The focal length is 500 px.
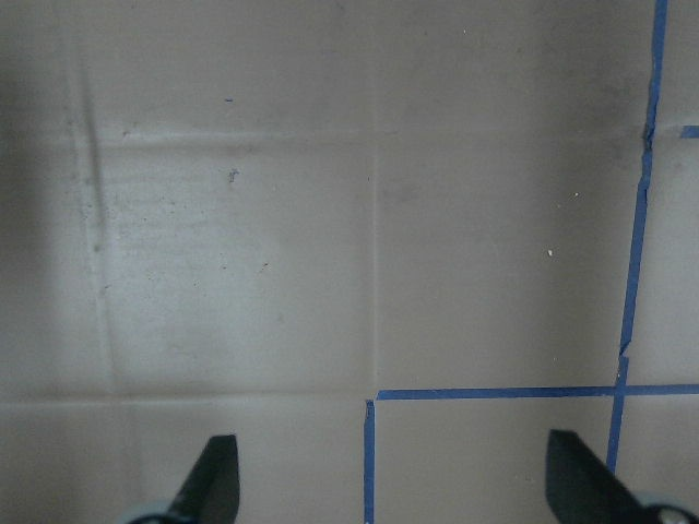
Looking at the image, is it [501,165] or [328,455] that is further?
[328,455]

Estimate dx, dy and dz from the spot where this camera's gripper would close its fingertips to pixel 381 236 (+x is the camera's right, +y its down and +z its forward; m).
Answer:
(0.012, -0.080, 0.287)

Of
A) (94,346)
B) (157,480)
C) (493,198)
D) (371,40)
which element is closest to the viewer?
(371,40)

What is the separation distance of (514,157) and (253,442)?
36.0cm

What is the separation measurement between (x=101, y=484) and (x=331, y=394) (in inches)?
9.88

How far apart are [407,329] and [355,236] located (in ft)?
0.327

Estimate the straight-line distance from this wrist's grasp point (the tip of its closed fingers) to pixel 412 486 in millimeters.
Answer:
386

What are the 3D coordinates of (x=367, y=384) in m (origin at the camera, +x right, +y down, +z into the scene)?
(0.011, 0.120, 0.479)

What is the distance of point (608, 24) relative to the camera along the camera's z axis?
408 mm

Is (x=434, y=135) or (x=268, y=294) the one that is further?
(x=268, y=294)

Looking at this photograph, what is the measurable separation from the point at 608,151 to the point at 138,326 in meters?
0.445

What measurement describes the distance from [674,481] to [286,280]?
437 millimetres

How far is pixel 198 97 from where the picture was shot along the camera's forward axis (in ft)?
1.377

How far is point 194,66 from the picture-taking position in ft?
1.359

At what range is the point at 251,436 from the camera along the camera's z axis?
0.491 metres

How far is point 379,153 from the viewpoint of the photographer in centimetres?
43.1

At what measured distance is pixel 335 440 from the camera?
49.2 centimetres

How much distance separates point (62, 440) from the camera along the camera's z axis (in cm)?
49.0

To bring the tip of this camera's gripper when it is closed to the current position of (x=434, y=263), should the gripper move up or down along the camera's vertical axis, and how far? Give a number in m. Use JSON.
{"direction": "up", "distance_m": 0.055}

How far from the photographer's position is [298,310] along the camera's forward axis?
0.462 m

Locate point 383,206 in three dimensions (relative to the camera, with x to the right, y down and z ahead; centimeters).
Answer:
(2.4, -4.5, 44.1)

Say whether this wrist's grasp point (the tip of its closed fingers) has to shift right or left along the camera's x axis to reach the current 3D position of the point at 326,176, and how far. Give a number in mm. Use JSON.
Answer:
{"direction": "left", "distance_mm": 37}

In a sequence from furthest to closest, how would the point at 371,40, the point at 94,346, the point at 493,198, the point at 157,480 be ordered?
the point at 157,480
the point at 94,346
the point at 493,198
the point at 371,40

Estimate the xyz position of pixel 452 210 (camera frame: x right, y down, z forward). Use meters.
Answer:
(0.084, -0.042, 0.442)

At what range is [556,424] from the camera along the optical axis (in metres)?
0.489

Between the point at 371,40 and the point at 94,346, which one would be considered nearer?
the point at 371,40

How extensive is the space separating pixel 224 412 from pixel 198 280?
0.133 metres
